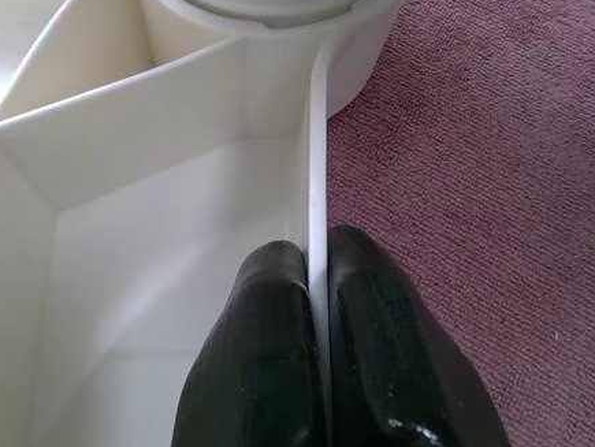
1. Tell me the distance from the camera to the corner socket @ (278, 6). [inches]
4.4 inches
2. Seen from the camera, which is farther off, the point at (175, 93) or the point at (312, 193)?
the point at (175, 93)
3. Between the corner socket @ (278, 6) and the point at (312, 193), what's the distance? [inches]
1.6 inches
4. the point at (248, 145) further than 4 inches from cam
yes
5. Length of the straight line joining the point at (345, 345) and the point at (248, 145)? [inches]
3.5 inches
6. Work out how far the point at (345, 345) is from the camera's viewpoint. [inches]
2.7 inches
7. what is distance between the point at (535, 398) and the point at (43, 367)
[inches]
4.7 inches
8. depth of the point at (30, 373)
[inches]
5.1 inches
